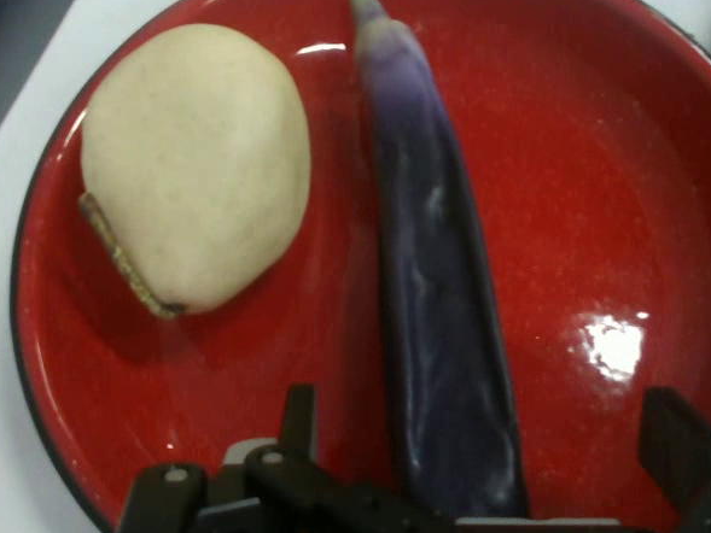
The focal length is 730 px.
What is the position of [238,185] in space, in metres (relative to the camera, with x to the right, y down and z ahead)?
(-0.034, -0.024, 0.210)

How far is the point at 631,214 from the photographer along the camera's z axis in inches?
10.12

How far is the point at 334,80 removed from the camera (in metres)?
0.285

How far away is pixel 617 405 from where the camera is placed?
233mm

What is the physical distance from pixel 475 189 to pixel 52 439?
0.161 meters

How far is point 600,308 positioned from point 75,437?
17.0cm

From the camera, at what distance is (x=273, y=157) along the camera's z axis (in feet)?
0.714

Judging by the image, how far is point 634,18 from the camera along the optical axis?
9.96 inches

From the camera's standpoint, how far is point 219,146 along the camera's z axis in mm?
209

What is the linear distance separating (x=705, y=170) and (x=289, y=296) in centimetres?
14.6

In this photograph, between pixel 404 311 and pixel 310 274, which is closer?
pixel 404 311

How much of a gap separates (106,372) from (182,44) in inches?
4.14

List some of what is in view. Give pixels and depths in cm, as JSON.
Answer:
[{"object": "potato", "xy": [190, 168], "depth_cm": 20.7}, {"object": "eggplant", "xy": [443, 298], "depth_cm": 21.2}, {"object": "plate", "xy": [594, 142], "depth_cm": 26.8}]

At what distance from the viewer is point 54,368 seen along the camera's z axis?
0.220 metres

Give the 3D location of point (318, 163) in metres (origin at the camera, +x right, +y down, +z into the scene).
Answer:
(-0.014, -0.039, 0.273)

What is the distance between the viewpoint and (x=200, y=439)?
0.234m

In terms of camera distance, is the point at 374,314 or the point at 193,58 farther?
the point at 374,314

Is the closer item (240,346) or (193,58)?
(193,58)
